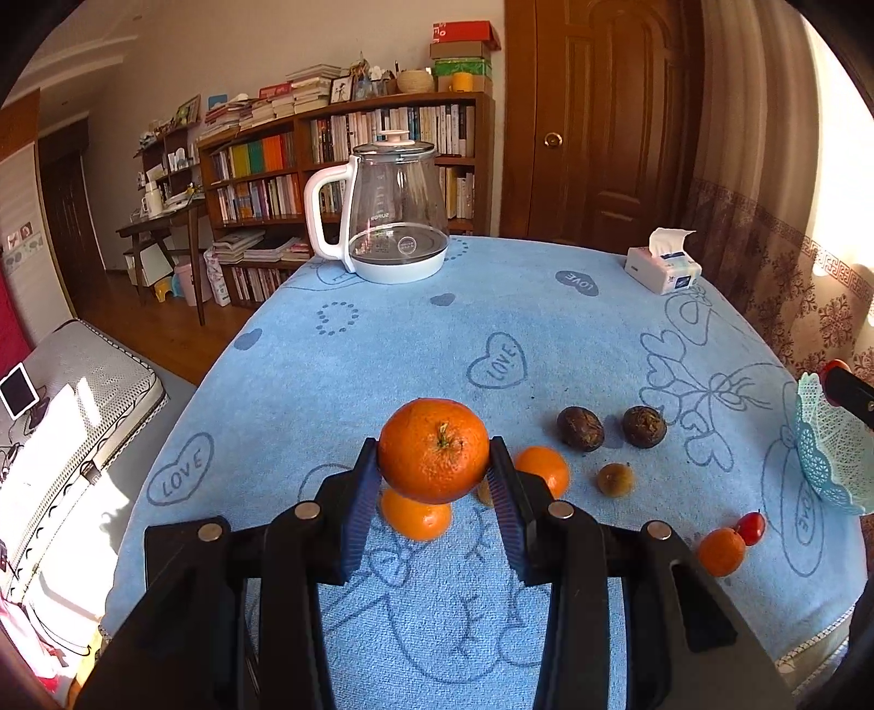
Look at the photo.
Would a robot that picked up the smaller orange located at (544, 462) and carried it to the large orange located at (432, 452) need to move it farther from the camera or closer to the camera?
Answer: closer
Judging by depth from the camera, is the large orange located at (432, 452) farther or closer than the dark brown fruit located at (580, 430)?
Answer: closer
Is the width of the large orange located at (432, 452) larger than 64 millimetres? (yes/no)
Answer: no
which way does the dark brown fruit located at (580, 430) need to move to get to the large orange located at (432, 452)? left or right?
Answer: left
